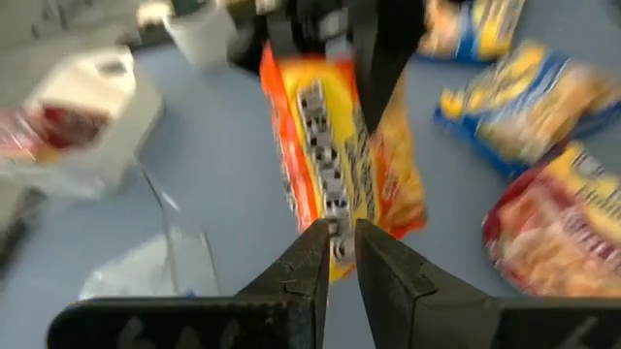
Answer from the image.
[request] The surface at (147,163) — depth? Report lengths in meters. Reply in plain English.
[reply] The surface at (147,163) appears at a camera distance of 0.419 m.
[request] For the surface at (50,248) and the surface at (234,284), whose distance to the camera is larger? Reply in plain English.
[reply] In terms of distance to the camera, between the surface at (50,248) and the surface at (234,284) the larger belongs to the surface at (50,248).
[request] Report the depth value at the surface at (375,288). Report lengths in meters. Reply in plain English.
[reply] In camera coordinates, the surface at (375,288) has a depth of 0.081 m.
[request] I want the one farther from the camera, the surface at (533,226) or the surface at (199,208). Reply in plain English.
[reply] Out of the surface at (533,226) and the surface at (199,208), the one further from the camera is the surface at (199,208).
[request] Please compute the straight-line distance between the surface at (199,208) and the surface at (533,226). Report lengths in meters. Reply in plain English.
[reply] As the crow flies, the surface at (199,208) to the surface at (533,226) is 0.312 m.
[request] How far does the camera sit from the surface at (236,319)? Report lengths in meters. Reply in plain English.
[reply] In this image, the depth of the surface at (236,319) is roughly 0.035 m.
